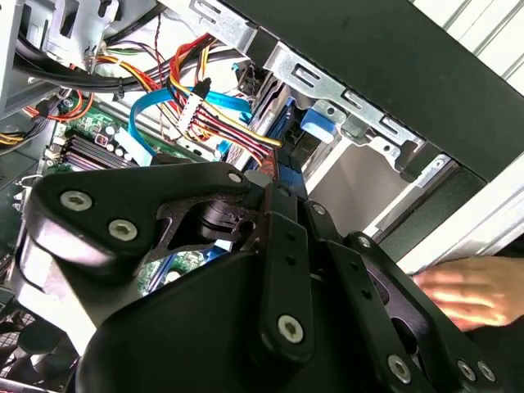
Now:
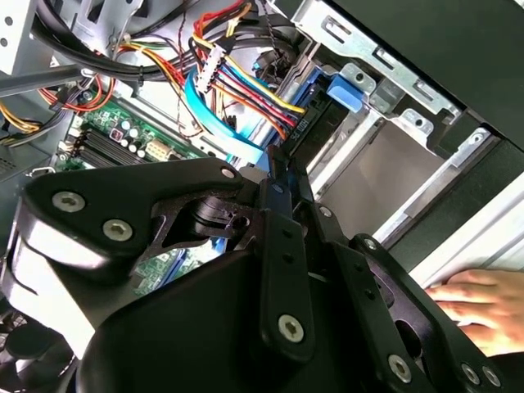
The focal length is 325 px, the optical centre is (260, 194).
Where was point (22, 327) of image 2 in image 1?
[32, 325]
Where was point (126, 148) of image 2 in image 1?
[112, 152]
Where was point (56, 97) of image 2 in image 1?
[36, 110]
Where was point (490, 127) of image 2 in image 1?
[449, 155]
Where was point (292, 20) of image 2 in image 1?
[264, 66]
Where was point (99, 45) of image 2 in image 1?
[75, 58]
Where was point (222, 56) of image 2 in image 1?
[199, 103]
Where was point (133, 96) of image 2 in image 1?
[114, 99]
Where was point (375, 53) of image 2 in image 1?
[343, 95]
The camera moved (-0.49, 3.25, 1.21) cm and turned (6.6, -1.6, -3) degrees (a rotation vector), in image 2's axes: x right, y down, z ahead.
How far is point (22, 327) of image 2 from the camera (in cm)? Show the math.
Match in image 1: (32, 325)
Lens distortion: small
Corrected for the turn = (32, 325) rotated by (-6.6, 1.6, 3) degrees = (26, 355)
Shift in y = 355 − 327 = 28 px
Pixels from centre = 355 − 194 = 161 px
Depth = (focal length × move down − pixels from centre × move ahead) ÷ shift = (325 × 3.25 − 161 × 1.21) ÷ 28 = (1056.25 − 194.81) ÷ 28 = 861.44 ÷ 28 = 30.8 cm
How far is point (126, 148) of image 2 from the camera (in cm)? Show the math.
Match in image 1: (112, 152)
Lens distortion: small
Corrected for the turn = (112, 152) rotated by (-6.6, 1.6, 3) degrees = (126, 183)
Shift in y = 183 − 148 = 35 px
Pixels from centre = 183 − 194 = -11 px
Depth = (focal length × move down − pixels from centre × move ahead) ÷ shift = (325 × 3.25 − (-11) × 1.21) ÷ 35 = (1056.25 − (-13.31)) ÷ 35 = 1069.56 ÷ 35 = 30.6 cm
